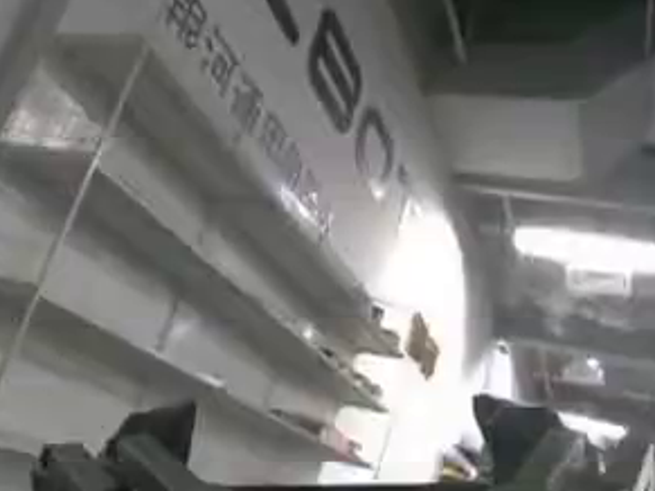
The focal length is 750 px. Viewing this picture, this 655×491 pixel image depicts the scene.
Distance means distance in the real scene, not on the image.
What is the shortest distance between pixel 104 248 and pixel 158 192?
28.1cm

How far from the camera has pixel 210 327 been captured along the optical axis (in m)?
2.84

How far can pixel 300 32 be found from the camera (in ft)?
10.60

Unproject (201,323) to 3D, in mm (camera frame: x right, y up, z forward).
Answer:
(-471, -288, 2773)

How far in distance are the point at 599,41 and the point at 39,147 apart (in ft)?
12.96

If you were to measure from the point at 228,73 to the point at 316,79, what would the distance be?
2.624ft

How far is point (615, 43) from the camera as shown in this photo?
4638mm

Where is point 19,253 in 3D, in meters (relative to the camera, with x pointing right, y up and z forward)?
(-0.765, -0.019, 1.825)

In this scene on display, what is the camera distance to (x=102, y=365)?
87.01 inches

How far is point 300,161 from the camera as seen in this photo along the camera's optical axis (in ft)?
11.18

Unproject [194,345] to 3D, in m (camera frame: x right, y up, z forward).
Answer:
(-0.492, -0.369, 2.748)

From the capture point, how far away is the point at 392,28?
4.28m

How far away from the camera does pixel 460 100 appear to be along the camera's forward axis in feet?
16.76

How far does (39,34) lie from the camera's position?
1819 millimetres

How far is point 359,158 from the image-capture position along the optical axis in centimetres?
405.9
